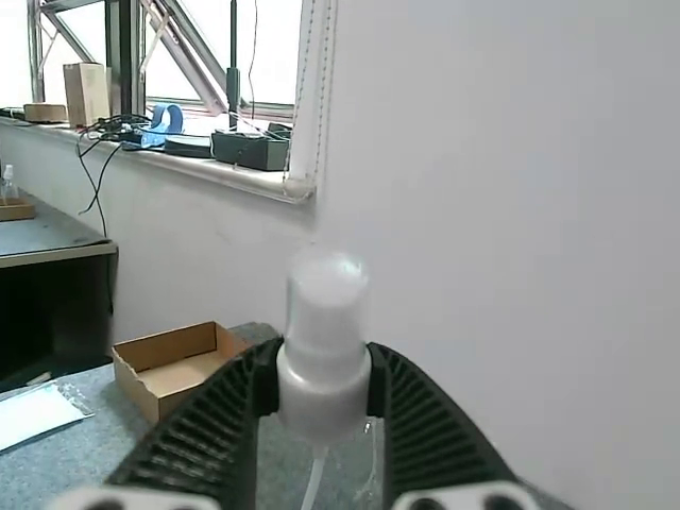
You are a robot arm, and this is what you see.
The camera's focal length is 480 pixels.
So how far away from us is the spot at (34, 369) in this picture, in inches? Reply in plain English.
The range from the camera to the spot at (34, 369) is 53.7 inches.
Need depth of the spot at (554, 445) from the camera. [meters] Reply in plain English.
Seen from the camera, the spot at (554, 445) lies at a depth of 0.489 meters.
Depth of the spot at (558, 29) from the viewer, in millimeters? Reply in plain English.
The estimated depth of the spot at (558, 29) from the camera is 442 millimeters.
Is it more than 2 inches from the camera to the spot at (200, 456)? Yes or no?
Yes.
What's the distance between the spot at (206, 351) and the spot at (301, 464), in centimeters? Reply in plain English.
In the real scene, the spot at (206, 351) and the spot at (301, 464) are separated by 27.6 centimeters, point to point.
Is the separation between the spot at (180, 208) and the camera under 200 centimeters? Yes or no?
Yes.
